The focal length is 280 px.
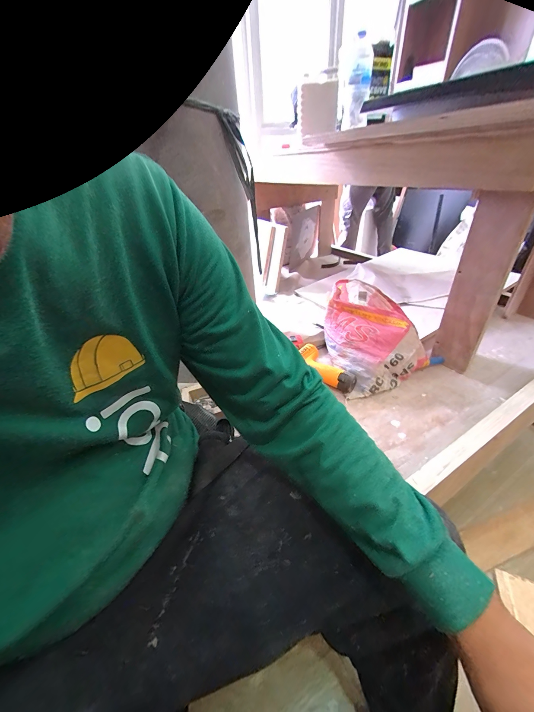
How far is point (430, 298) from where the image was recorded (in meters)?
1.026

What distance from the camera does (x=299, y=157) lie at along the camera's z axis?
3.316 feet

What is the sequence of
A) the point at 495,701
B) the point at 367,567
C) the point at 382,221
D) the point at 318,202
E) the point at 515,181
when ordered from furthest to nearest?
the point at 382,221
the point at 318,202
the point at 515,181
the point at 367,567
the point at 495,701

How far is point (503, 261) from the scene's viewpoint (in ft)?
1.929

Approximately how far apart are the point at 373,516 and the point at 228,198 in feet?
2.055

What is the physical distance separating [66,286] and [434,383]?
83.3cm

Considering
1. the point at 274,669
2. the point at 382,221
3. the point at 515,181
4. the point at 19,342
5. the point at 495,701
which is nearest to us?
the point at 19,342

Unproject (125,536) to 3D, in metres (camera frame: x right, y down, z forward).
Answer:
(-0.139, 0.177, 0.270)

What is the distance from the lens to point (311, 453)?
31.0 centimetres

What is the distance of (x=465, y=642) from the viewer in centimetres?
21.9

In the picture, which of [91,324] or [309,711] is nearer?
[91,324]

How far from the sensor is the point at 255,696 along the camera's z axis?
555 millimetres

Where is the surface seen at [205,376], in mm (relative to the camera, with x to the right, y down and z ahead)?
(-74, 24, 334)

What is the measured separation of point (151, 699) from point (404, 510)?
0.289 m

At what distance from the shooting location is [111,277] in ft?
0.707

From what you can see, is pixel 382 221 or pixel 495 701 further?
pixel 382 221

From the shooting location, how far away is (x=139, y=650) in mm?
271

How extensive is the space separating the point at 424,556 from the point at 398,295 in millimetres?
1038

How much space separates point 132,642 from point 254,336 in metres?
0.328

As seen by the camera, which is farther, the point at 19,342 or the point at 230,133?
the point at 230,133

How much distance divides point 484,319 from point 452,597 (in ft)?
2.147

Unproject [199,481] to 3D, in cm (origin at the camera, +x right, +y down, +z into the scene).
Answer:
(-9.1, 16.9, 37.0)

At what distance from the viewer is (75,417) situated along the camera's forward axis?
0.760ft
